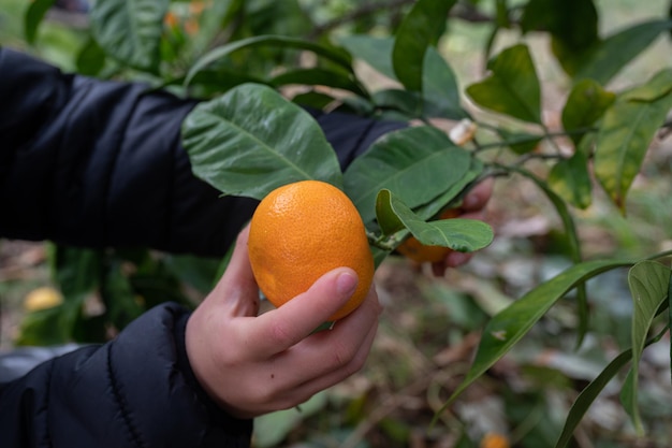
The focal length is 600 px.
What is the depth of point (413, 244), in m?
0.592
